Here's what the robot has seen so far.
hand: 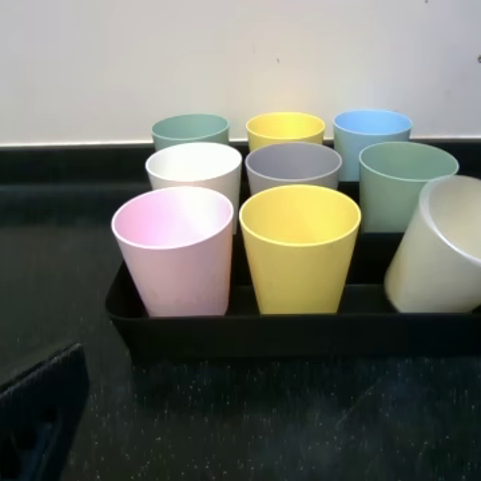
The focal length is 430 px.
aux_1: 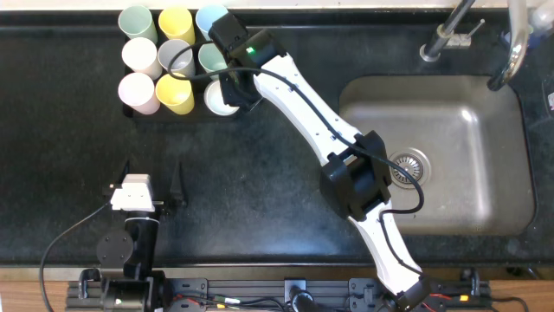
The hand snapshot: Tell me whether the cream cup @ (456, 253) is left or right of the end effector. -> I'd say right.
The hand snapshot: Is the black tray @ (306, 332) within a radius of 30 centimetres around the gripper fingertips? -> yes
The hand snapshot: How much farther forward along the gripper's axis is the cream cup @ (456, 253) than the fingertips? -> 15 centimetres.
